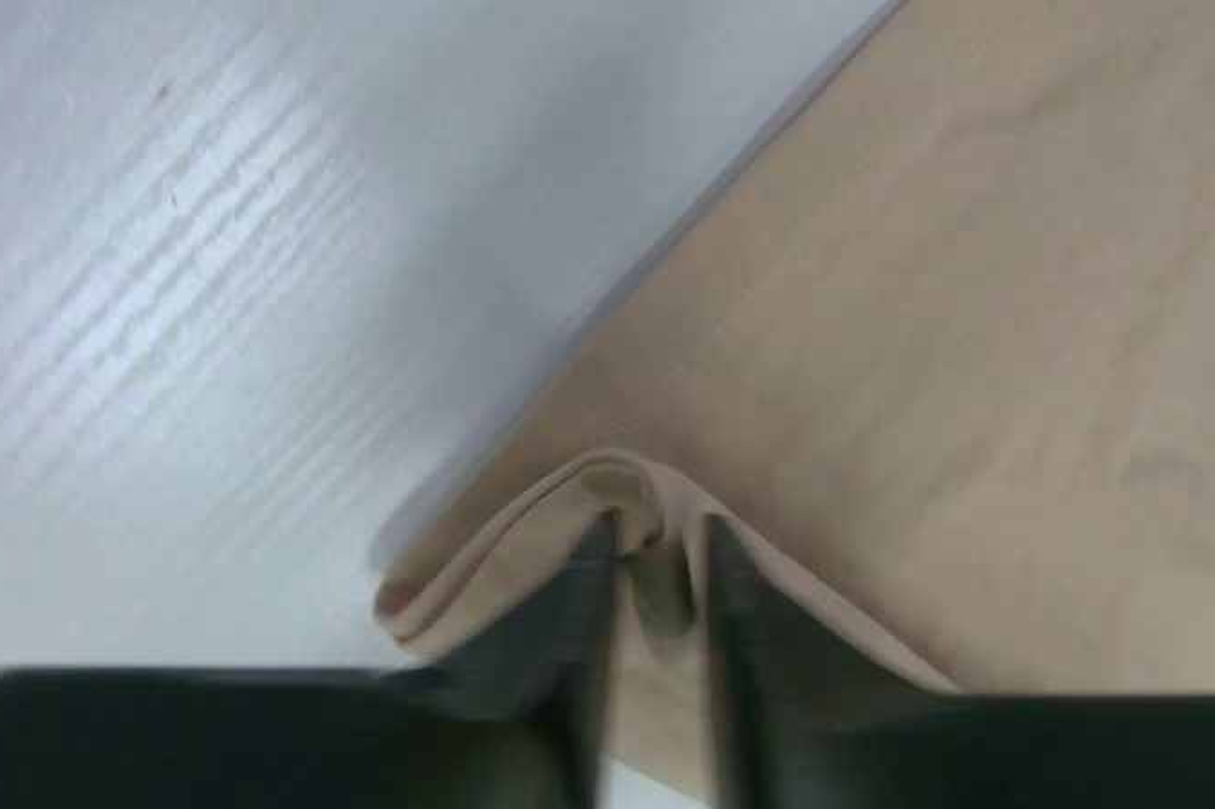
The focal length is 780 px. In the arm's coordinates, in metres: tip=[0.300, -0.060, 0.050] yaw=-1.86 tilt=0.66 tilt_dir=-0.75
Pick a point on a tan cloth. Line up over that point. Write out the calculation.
Tan cloth: at (1011, 347)
Spot straight below the gripper: (609, 469)
Gap right in the picture ≈ 0.113 m
Gap up in the picture ≈ 0.024 m
Picture right, in the arm's axes = (cos(yaw), sin(yaw)) = (cos(-1.86), sin(-1.86)) = (-0.285, -0.958)
Picture up, in the arm's axes = (-sin(yaw), cos(yaw)) = (0.958, -0.285)
Move = gap right × picture right + gap up × picture up = 0.113 × (-0.285, -0.958) + 0.024 × (0.958, -0.285) = (-0.009, -0.115) m
Target = tip + move = (0.300, -0.060) + (-0.009, -0.115) = (0.291, -0.175) m
Distance to move = √((-0.009)² + (-0.115)²) = 0.115 m
Lined up already (within 0.02 m)? 0.115 ≥ 0.02, so no
